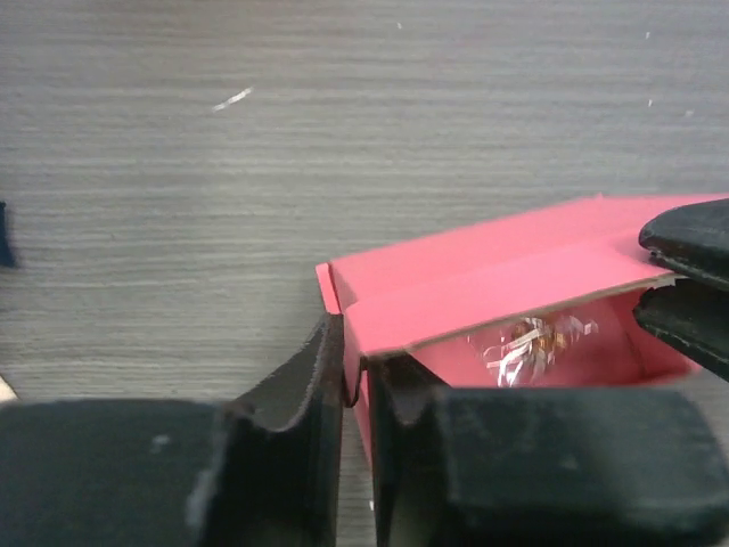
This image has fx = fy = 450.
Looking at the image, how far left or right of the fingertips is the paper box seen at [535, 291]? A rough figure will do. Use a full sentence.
The sideways correction needed to align the end effector with the paper box seen at [535, 291] is 4 cm right.
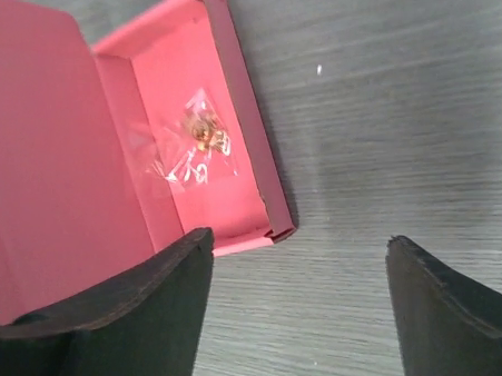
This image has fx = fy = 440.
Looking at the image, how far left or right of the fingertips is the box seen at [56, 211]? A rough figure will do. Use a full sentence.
The sideways correction needed to align the end effector with the box seen at [56, 211] is 11 cm left.
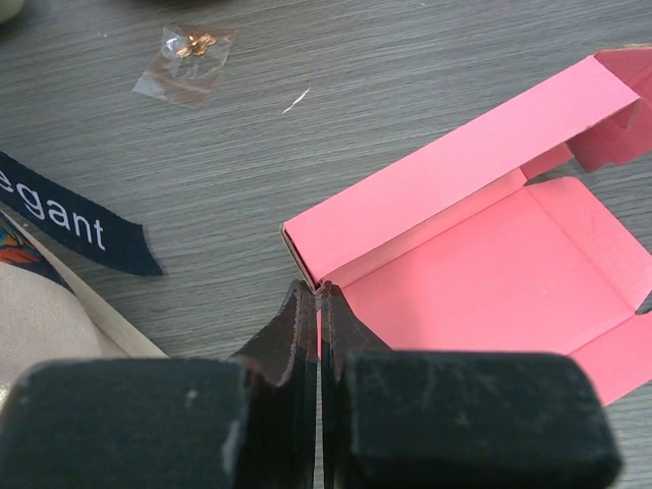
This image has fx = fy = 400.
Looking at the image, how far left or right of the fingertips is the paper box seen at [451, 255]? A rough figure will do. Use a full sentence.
The sideways correction needed to align the end effector with the paper box seen at [451, 255] is 7 cm right.
